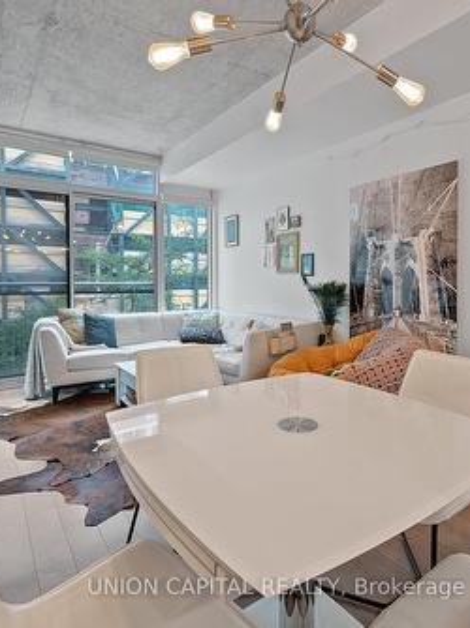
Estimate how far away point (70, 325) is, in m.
4.477
